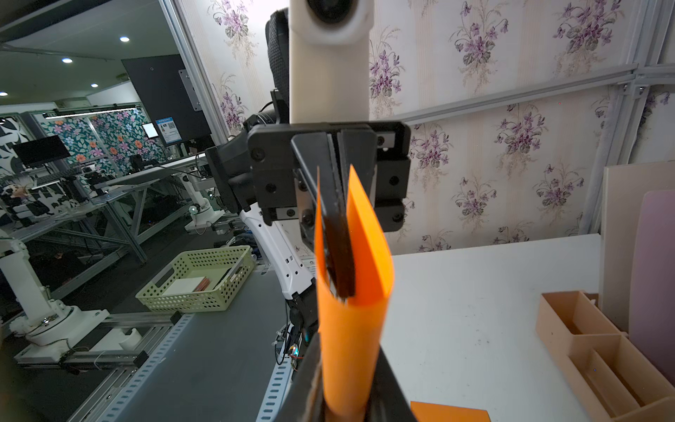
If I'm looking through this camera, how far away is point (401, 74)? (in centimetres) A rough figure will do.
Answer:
Approximately 60 cm.
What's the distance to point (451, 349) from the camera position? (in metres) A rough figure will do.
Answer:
About 0.48 m from the camera.
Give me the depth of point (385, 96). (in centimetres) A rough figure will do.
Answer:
63 cm.
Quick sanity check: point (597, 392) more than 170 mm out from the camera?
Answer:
Yes
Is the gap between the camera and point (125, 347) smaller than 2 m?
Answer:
Yes
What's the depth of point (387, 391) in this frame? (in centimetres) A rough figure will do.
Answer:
I'd estimate 6 cm.
